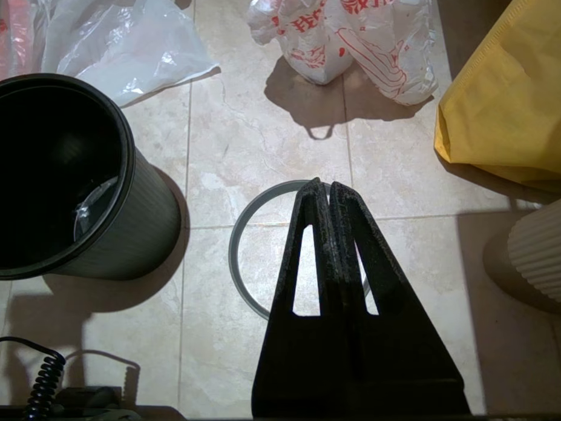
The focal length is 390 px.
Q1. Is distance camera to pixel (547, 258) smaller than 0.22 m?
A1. no

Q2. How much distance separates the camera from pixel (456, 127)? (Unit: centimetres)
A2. Roughly 63.4 cm from the viewpoint.

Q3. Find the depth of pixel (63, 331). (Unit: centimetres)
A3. Pixel (63, 331) sits about 66.8 cm away.

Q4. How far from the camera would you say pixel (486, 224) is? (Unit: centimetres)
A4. Close to 66.2 cm.

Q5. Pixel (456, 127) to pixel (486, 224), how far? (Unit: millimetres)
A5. It's about 178 mm.

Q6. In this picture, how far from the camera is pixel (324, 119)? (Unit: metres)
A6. About 0.734 m.

